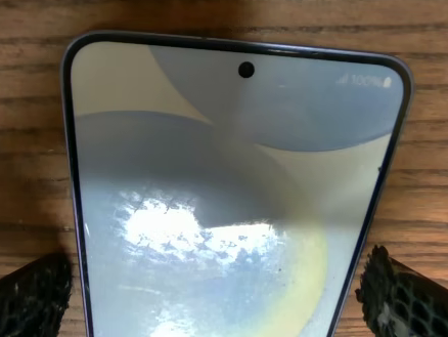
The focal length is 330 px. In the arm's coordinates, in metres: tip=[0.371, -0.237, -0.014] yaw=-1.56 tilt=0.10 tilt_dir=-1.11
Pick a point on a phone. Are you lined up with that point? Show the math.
Phone: at (232, 135)
Spot straight below the gripper: (217, 269)
Offset right in the picture ≈ 0.002 m
Offset up in the picture ≈ 0.041 m
Picture right, in the arm's axes = (cos(yaw), sin(yaw)) = (cos(-1.56), sin(-1.56)) = (0.011, -1.000)
Picture up, in the arm's axes = (-sin(yaw), cos(yaw)) = (1.000, 0.011)
Move = offset right × picture right + offset up × picture up = 0.002 × (0.011, -1.000) + 0.041 × (1.000, 0.011) = (0.041, -0.002) m
Goal = tip + move = (0.371, -0.237) + (0.041, -0.002) = (0.412, -0.239) m
Distance to move = √(0.041² + (-0.002)²) = 0.041 m
Lined up (within 0.02 m)? 0.041 ≥ 0.02, so no
